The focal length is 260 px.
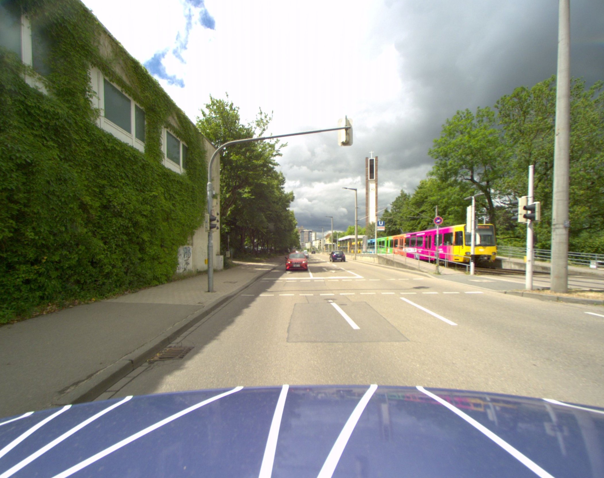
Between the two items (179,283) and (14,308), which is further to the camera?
(179,283)

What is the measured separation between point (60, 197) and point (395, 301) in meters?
9.48

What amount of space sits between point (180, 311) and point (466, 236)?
22.0 metres

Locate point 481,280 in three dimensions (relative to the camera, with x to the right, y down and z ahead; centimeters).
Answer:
(845, 201, 1286)

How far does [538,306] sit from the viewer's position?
7.55 meters

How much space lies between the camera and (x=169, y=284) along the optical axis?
11013 mm

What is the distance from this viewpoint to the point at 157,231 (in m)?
9.90

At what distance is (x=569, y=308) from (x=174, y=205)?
14041mm

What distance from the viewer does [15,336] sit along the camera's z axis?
431cm

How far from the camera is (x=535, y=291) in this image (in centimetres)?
885

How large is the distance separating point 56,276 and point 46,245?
2.92 feet

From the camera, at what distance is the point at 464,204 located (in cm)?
3353

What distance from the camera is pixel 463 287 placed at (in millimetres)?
10995

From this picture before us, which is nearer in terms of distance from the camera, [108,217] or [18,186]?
[18,186]

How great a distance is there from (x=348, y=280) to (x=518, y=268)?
47.4 ft

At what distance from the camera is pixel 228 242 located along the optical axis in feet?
97.9

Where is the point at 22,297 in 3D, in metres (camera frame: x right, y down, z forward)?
(-5.90, 1.22, 5.07)

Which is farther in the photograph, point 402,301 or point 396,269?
point 396,269

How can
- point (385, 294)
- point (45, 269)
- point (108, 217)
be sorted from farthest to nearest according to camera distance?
point (385, 294) → point (108, 217) → point (45, 269)

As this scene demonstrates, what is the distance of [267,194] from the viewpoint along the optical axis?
63.2 feet

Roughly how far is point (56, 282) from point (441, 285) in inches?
531

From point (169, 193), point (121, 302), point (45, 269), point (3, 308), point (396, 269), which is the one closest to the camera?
point (3, 308)

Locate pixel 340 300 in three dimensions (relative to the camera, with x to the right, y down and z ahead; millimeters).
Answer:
(1242, 2073, 8741)
